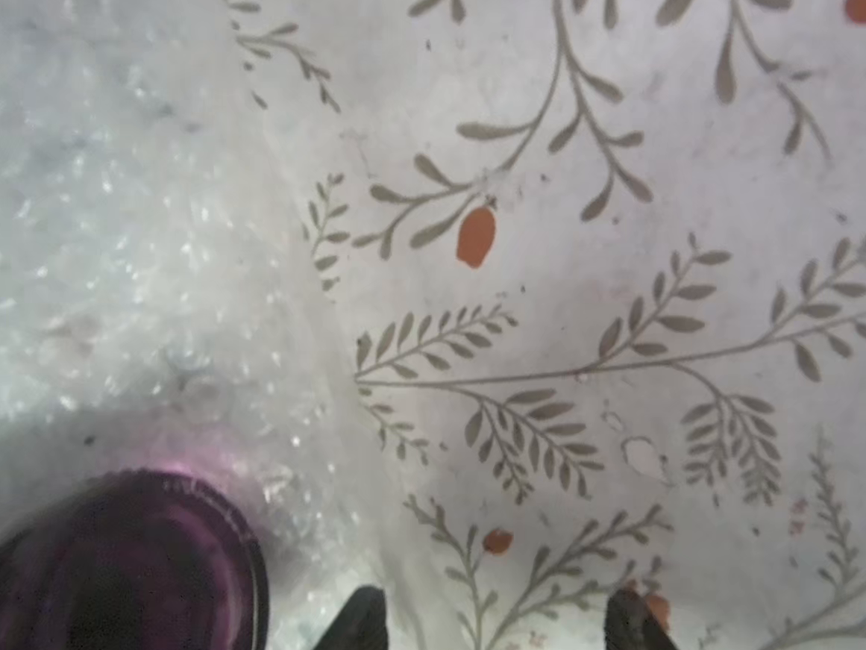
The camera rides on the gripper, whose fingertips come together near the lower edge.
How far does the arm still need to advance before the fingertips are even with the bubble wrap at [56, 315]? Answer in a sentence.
To be level with the bubble wrap at [56, 315], the gripper must still advance 4 cm.

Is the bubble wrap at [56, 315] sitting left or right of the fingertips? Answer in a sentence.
Aligning the TCP with the bubble wrap at [56, 315] requires a shift to the left.

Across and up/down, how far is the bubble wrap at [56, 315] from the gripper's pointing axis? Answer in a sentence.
To center the bubble wrap at [56, 315] on the tool axis, the gripper moves 11 cm left and 4 cm up.

